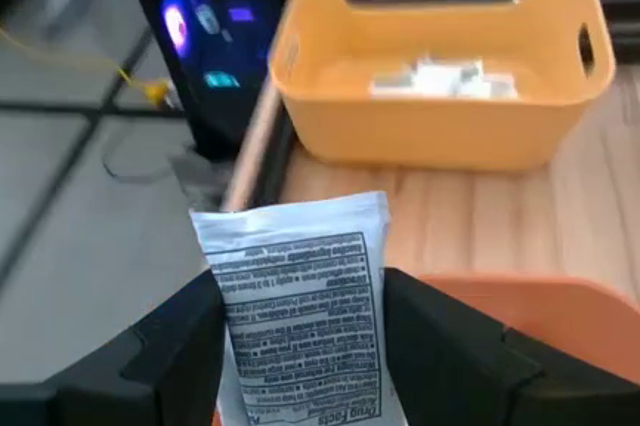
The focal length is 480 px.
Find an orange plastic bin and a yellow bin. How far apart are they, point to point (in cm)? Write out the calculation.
Orange plastic bin: at (568, 311), depth ≈ 21.2 cm
Yellow bin: at (343, 43), depth ≈ 40.9 cm
Offset in the image plane ≈ 19.9 cm
Depth offset = 40.9 − 21.2 = 19.7 cm
Total distance = √(offset in the image plane² + depth offset²) = √(19.9² + 19.7²) = 28.0 cm
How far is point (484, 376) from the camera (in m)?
0.064
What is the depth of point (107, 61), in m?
2.003
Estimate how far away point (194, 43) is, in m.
1.078
